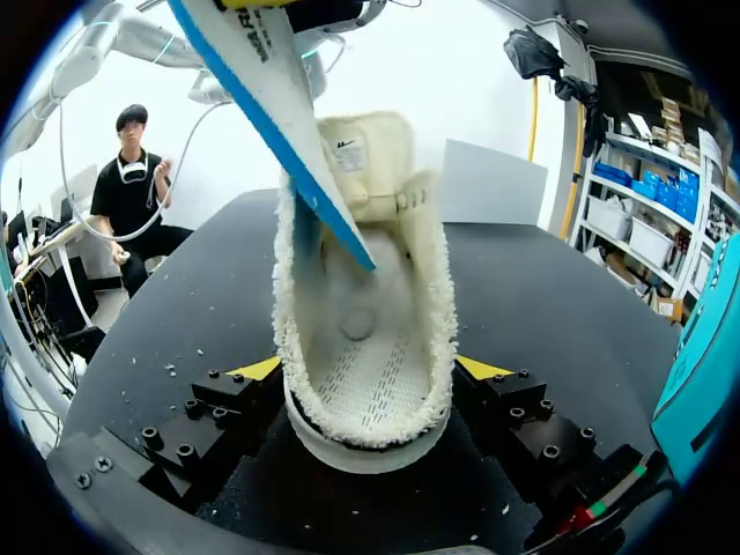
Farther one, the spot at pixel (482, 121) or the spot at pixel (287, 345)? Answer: the spot at pixel (482, 121)
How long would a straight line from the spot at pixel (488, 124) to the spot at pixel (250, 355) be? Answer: 180.8 cm
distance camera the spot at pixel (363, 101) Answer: 117.4 cm
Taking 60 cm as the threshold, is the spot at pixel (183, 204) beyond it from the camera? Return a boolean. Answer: true
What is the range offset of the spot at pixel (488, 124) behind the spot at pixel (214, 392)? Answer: 123.4 cm
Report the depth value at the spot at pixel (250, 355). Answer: 12.9 cm
